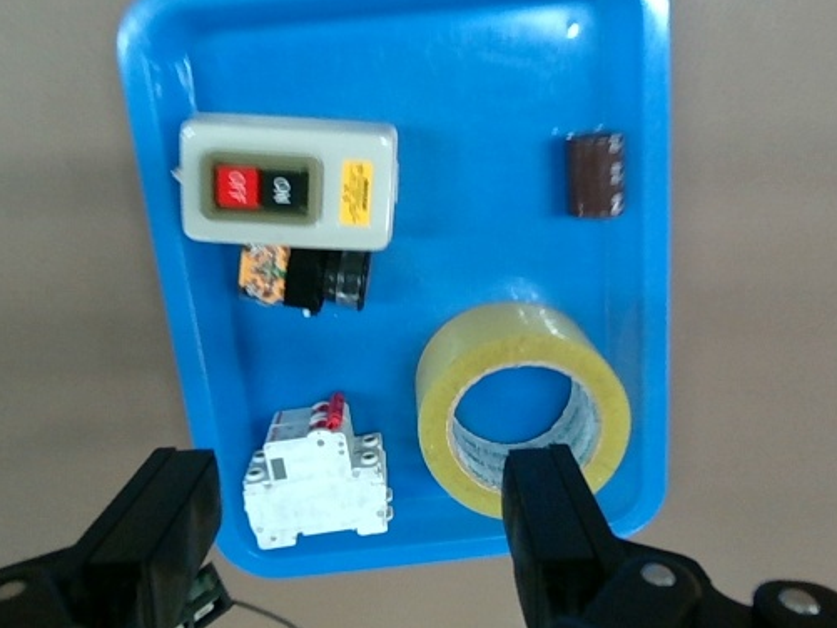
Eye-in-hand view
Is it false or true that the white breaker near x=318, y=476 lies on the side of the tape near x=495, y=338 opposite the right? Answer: True
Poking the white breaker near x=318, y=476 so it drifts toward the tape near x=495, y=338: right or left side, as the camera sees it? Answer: Left
